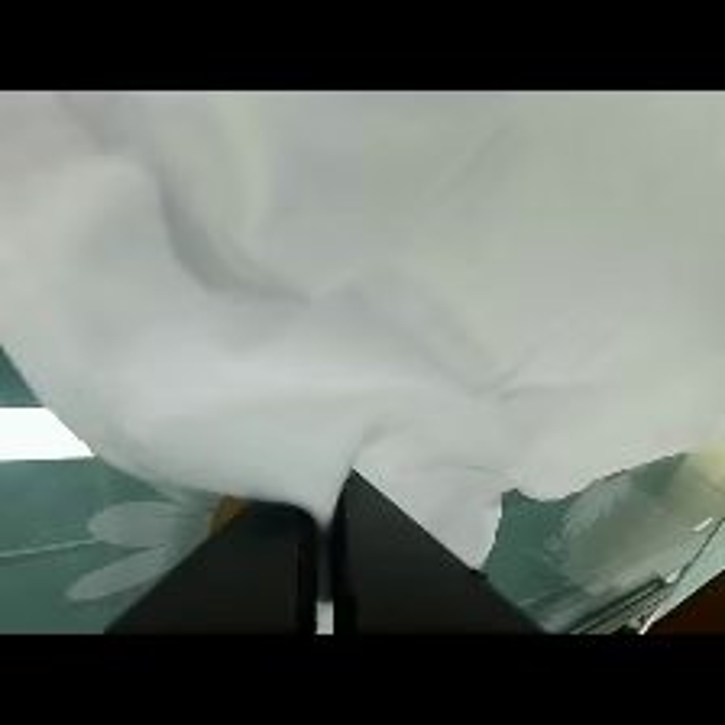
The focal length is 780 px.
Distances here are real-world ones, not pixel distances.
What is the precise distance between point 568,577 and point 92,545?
39.6cm

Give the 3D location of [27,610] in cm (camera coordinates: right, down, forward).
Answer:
(-7.7, 5.9, 19.4)

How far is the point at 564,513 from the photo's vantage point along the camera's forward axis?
17.37 inches

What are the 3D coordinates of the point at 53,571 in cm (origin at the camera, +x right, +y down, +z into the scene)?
(-7.1, 4.9, 19.3)

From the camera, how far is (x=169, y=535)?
21.6 centimetres

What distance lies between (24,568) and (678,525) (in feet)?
1.975

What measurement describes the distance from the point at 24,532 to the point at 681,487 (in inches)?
21.08

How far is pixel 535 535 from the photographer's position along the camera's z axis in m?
0.429

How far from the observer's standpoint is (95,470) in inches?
7.30

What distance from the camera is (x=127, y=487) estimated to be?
7.68 inches

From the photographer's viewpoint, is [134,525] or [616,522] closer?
[134,525]

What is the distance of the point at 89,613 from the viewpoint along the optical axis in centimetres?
21.0

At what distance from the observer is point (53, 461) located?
175 mm

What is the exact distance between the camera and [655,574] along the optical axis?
0.701 m

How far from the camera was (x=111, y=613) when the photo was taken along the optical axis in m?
0.216

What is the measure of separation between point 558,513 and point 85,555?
0.997 feet

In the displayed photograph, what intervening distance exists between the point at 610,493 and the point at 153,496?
352 millimetres

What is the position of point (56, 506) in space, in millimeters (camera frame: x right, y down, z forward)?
(-66, 31, 183)
